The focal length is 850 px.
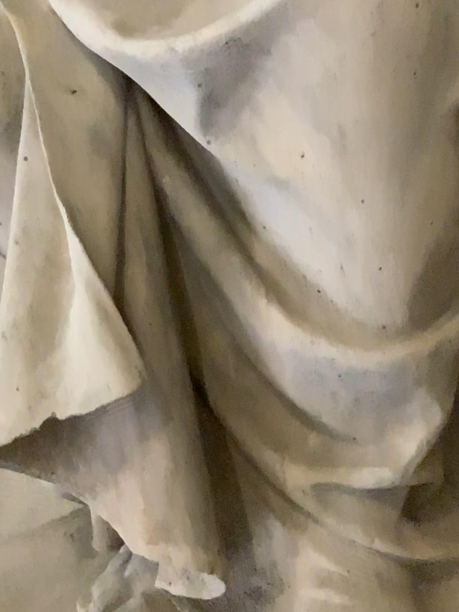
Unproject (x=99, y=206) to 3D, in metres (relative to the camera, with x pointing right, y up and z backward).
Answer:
(-0.18, 0.14, -1.21)

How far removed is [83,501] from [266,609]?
343 millimetres

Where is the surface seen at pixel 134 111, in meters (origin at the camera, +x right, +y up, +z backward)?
(-0.14, 0.29, -1.26)

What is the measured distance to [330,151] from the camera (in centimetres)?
106

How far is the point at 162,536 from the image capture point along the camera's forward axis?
124 centimetres

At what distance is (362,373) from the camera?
1187 mm

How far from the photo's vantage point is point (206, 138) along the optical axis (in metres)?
1.14

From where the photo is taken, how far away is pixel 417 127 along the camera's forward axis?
106 centimetres

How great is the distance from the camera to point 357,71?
1.00 m

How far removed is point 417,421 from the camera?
1261 mm

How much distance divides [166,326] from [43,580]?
62 cm

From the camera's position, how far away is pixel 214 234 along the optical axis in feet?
4.04

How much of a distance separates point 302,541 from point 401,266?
0.49m

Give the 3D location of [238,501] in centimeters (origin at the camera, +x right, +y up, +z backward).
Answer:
(2, -33, -146)

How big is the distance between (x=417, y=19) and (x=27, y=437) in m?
0.85

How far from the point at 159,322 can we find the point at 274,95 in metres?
0.38

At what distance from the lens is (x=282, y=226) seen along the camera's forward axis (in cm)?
118
